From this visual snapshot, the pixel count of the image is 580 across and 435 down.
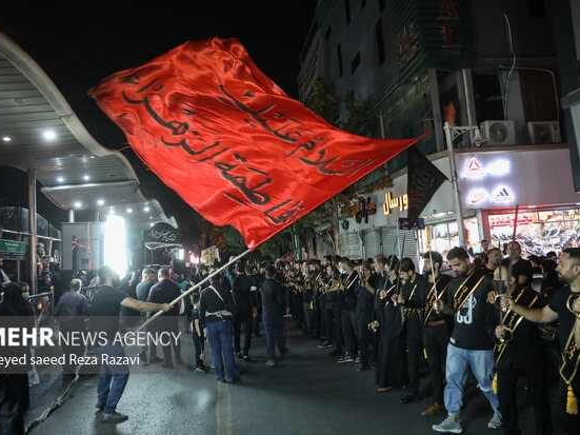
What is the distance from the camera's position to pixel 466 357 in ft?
17.8

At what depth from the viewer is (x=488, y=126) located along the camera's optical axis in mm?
16159

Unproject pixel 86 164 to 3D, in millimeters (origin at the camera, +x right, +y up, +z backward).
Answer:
(-6773, 1756, -14662)

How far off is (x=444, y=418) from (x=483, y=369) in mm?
1032

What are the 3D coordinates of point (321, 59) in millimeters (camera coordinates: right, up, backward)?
(2318, 11640, -32810)

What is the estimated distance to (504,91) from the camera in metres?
17.1

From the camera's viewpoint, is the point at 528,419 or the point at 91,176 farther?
the point at 91,176

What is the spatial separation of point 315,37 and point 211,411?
33.2m

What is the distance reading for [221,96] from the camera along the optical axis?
18.1 ft

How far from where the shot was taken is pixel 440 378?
6.10m

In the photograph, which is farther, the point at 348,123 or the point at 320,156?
the point at 348,123

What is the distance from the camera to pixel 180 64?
18.2 feet

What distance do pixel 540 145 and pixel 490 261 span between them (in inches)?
408

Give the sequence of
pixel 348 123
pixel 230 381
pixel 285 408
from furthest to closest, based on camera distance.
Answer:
pixel 348 123, pixel 230 381, pixel 285 408

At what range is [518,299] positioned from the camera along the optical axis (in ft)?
16.6

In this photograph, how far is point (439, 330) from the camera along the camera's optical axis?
6.21 m

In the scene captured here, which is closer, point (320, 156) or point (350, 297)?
point (320, 156)

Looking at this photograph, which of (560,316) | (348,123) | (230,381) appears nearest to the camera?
(560,316)

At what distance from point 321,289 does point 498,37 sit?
474 inches

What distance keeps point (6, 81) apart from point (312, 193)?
6956 mm

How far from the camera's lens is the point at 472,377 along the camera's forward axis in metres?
7.77

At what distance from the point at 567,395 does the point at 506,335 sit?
0.82 metres

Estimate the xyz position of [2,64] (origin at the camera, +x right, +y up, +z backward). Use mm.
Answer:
(-5111, 2715, -7788)
